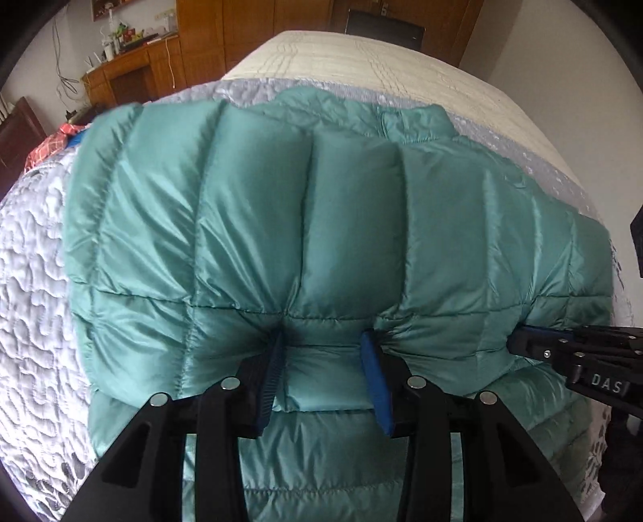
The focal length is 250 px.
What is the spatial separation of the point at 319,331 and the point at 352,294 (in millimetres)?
24

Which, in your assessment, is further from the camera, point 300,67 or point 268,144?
point 300,67

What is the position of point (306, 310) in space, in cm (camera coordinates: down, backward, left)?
(1.7, -11.1, 0.7)

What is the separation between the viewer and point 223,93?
0.738 feet

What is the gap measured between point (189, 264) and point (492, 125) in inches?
21.39

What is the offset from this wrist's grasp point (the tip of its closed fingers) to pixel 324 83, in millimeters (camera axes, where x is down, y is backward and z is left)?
(-307, -145, -5)

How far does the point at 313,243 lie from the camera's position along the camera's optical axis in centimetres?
10.8

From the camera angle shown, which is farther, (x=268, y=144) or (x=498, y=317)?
(x=498, y=317)

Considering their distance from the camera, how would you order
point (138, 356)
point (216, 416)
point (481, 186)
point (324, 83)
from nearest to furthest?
point (216, 416)
point (138, 356)
point (481, 186)
point (324, 83)

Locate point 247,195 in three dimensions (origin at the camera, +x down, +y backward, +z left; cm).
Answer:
(-3.4, -10.0, 3.2)

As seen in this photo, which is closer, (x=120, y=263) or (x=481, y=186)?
(x=120, y=263)

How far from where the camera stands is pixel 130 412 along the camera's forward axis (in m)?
0.093

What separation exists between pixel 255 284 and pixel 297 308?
2.2 centimetres

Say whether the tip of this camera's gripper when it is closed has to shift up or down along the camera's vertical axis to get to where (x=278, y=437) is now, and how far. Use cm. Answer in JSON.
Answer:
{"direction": "down", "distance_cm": 4.8}

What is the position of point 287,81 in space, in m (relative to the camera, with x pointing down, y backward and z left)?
(-0.267, -0.265, 0.047)

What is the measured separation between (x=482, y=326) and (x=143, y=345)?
0.188 m

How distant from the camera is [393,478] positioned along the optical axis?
0.095 metres

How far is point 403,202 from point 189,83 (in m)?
2.237

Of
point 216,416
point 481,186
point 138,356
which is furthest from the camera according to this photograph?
point 481,186

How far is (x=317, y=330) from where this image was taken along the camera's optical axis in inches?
4.57

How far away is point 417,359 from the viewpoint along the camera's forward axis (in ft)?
0.395

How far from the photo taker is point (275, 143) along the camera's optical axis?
0.341 ft

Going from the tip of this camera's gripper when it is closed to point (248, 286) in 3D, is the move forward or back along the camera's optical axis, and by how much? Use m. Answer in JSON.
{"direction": "back", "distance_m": 0.027}

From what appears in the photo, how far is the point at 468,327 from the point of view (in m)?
0.121

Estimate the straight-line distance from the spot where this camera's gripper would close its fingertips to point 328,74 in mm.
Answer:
402

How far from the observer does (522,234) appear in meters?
0.126

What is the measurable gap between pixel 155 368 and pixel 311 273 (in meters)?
0.091
